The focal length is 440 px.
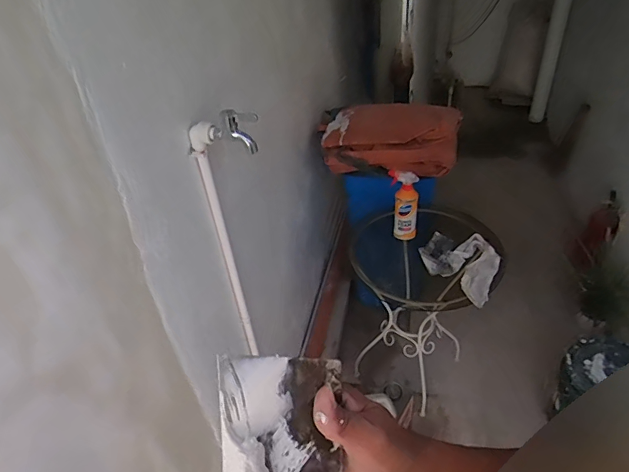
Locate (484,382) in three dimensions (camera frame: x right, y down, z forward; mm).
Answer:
(753, 650, 1969)

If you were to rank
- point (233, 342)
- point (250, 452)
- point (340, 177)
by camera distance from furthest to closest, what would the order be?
point (340, 177) > point (233, 342) > point (250, 452)

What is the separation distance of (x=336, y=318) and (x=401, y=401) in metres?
0.46

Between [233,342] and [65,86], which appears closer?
[65,86]

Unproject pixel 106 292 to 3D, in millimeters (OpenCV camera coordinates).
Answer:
(-304, 83, 648)

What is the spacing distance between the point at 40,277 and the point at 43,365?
0.11m

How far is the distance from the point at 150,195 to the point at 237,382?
492 millimetres

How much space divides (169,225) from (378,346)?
118.1 cm

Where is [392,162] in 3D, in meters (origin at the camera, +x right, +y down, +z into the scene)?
(0.260, -0.245, 1.475)

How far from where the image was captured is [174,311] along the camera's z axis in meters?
0.84

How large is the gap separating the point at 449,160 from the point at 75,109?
1199mm

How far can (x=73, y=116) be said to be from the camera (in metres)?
0.55

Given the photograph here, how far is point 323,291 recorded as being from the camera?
187.3 cm

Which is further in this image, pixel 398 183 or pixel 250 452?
pixel 398 183

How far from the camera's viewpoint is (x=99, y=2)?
0.58 meters

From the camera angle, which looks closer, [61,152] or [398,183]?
[61,152]

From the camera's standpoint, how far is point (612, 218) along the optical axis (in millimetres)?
1937

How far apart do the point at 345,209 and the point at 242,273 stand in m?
0.47

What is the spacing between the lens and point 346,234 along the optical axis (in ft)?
5.88

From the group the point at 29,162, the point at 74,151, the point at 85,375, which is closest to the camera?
the point at 29,162

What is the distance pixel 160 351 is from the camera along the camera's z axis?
80.4 cm

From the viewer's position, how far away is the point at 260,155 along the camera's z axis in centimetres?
141.9

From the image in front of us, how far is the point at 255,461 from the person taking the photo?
1.032ft
